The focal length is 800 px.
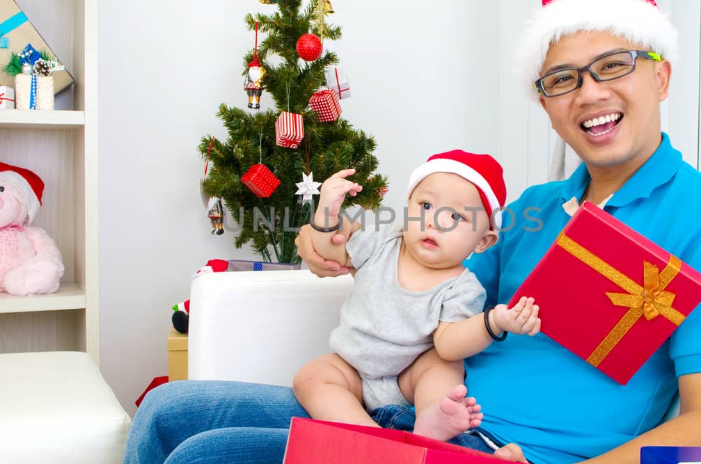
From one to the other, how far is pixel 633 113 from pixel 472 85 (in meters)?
2.19

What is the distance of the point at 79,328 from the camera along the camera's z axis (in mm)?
2594

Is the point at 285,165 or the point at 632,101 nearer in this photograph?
the point at 632,101

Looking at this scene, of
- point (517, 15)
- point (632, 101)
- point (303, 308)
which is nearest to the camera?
point (632, 101)

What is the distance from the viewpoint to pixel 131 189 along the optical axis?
2929mm

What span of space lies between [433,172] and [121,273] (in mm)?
1914

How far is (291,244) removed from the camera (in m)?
2.73

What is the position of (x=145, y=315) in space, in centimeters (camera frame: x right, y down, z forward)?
(-75, 31, 298)

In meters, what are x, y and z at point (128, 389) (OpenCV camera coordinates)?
(-0.81, 0.58, 2.98)

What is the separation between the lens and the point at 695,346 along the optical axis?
979mm

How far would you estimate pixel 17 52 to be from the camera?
2595 mm

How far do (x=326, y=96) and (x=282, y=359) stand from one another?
124 cm

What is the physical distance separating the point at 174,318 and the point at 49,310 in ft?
1.56

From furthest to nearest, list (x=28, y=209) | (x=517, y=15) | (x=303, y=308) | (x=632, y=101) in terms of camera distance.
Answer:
(x=517, y=15)
(x=28, y=209)
(x=303, y=308)
(x=632, y=101)

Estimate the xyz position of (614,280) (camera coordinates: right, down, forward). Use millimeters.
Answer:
(328, 60, 984)

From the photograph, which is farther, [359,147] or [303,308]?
[359,147]

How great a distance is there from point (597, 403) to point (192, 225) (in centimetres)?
215

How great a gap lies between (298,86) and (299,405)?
1539mm

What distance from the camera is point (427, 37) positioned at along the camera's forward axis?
127 inches

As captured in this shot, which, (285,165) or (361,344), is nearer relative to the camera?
(361,344)

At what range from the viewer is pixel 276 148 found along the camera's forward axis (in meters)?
2.63

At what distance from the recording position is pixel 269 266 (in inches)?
99.4

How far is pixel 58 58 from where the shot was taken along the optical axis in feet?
8.93
